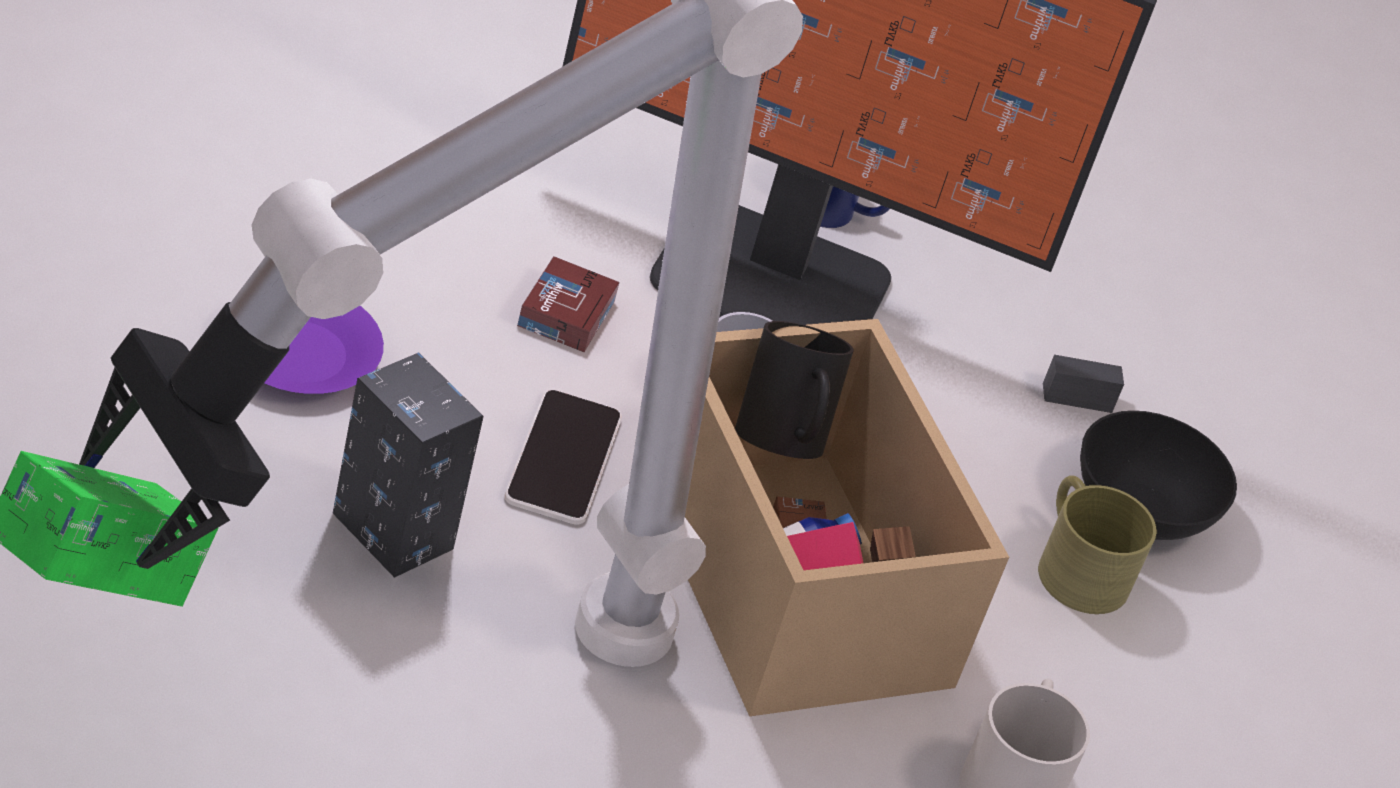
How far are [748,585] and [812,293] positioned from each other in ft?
1.70

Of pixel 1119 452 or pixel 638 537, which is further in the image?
pixel 1119 452

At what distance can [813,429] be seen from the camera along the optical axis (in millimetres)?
2533

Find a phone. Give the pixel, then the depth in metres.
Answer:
(563, 457), 2.668 metres

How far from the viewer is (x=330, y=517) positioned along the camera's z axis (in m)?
2.56

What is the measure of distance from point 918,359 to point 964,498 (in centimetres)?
40.8

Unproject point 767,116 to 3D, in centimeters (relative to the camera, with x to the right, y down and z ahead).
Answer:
(6.5, -26.8, 280.6)

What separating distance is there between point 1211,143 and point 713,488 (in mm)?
1006

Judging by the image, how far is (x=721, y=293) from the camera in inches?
88.04

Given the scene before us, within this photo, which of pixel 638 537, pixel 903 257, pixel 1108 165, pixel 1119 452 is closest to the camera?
pixel 638 537

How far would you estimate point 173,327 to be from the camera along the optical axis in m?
2.69

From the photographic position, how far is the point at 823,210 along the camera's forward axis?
2.88 metres

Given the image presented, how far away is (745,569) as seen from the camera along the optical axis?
2.48 m

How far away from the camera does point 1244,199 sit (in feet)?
10.53

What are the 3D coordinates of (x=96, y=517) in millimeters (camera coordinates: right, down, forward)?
(-419, 86, 2016)

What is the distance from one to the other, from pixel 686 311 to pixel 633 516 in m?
0.25

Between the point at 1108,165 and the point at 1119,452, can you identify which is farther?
the point at 1108,165

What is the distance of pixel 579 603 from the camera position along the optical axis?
2.52m
